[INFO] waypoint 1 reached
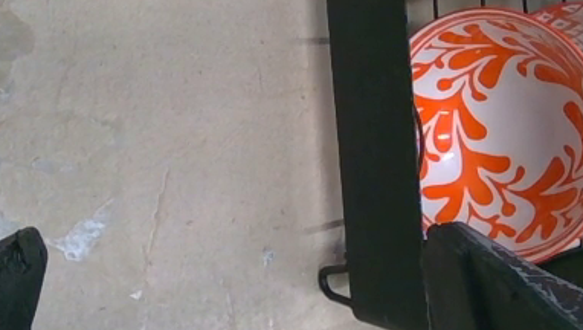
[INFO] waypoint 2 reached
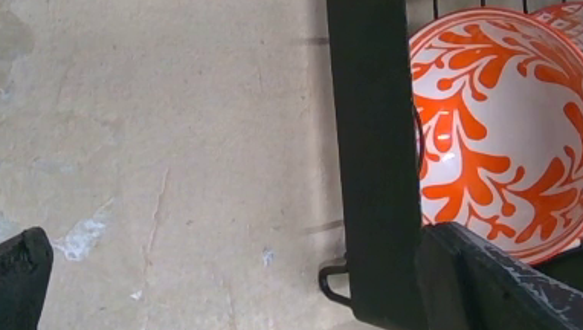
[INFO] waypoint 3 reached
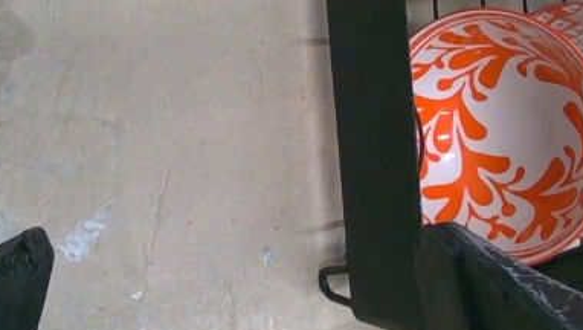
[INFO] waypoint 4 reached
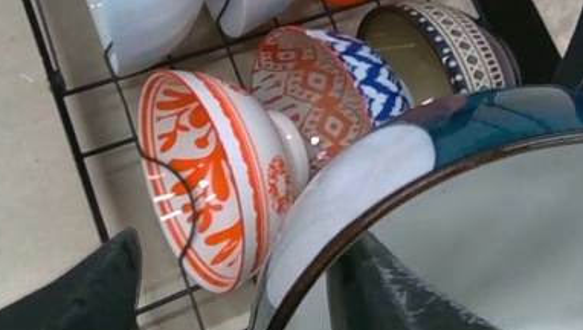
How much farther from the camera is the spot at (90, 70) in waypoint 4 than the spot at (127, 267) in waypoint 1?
0.120 m.
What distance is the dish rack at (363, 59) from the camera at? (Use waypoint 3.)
About 0.277 m.
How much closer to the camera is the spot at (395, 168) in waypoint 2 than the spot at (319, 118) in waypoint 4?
0.057 m.
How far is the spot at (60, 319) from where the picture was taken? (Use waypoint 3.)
About 0.260 m.
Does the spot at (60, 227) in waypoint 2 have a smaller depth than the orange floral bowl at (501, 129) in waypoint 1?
Yes.
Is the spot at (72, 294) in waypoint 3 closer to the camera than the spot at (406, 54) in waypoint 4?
Yes.
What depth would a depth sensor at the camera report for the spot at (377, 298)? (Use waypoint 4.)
About 0.104 m.
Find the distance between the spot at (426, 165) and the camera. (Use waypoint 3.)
About 0.337 m.
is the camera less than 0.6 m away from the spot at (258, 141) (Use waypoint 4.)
Yes.
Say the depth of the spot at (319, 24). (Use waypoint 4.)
About 0.421 m.
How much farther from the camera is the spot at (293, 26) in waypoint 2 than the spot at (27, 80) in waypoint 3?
0.064 m.
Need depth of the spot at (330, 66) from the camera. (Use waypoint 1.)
About 0.326 m.
